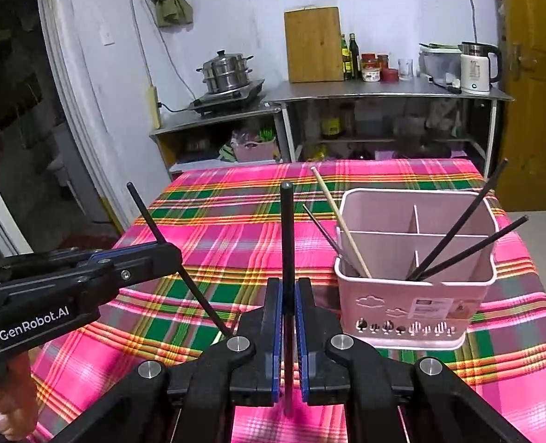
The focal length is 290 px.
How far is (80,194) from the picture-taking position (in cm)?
187.1

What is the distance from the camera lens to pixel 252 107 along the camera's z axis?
131.2 cm

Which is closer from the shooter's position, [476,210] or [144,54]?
[476,210]

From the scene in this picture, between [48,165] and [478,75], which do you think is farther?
[48,165]

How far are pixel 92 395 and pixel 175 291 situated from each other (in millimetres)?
213

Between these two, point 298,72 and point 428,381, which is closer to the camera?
point 428,381

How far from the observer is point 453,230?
17.4cm

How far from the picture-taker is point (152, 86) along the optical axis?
1.334m

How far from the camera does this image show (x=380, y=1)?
1.143 meters

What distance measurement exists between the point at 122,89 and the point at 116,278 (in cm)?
144.9

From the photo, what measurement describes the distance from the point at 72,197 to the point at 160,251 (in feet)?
10.439

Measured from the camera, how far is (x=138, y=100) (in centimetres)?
130.2

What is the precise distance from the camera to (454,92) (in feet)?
3.178

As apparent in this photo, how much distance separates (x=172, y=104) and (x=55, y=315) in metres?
1.766

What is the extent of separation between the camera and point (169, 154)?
1.571m

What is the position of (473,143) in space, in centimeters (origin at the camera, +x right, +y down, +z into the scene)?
(110.5, -43.0, 124.8)

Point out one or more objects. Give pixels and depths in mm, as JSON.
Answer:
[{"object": "plaid cloth", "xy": [217, 229], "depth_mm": 523}, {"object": "pink divided utensil caddy", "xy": [414, 303], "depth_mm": 224}]

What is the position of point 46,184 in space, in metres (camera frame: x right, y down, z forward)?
(-2.456, -0.386, 2.338)
